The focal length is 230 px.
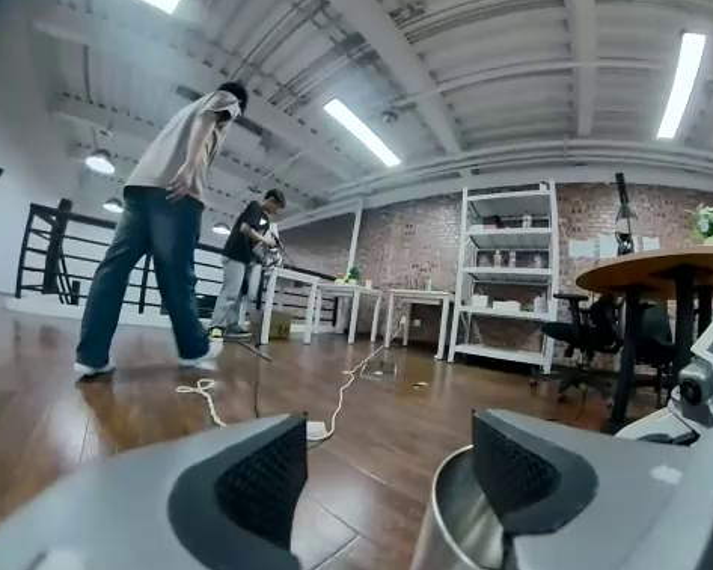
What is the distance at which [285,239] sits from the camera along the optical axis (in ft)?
19.389

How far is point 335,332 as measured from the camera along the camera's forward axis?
389.0 cm

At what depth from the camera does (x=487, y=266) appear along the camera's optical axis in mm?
2618

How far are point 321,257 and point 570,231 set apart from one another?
4275 millimetres

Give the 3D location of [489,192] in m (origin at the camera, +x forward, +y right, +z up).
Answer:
(2.761, 1.815, 1.348)

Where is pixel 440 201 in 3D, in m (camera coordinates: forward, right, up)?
(3.263, 1.267, 1.316)

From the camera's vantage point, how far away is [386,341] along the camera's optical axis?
273.9 centimetres

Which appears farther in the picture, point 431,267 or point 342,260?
point 342,260

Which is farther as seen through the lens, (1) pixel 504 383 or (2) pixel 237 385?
(1) pixel 504 383

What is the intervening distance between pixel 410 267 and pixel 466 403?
2537mm

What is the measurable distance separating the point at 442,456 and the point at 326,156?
154.15 inches

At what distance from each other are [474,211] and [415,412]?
2677 millimetres

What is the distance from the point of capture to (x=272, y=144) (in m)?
3.399

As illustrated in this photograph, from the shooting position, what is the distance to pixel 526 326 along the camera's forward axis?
2189mm

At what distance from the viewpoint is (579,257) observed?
73.58 inches

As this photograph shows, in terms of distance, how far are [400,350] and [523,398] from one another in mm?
1632

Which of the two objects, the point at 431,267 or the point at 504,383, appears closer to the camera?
the point at 504,383

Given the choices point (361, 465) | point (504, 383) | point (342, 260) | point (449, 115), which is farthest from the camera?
point (342, 260)

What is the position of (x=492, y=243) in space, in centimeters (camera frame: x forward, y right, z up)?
(241.4, 160.5, 52.6)

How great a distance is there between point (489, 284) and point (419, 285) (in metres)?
0.997

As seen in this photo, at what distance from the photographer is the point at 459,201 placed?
120.45 inches

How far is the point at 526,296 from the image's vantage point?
2247 millimetres

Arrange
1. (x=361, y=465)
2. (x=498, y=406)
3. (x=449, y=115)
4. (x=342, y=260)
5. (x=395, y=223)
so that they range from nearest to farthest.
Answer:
(x=361, y=465)
(x=498, y=406)
(x=449, y=115)
(x=395, y=223)
(x=342, y=260)
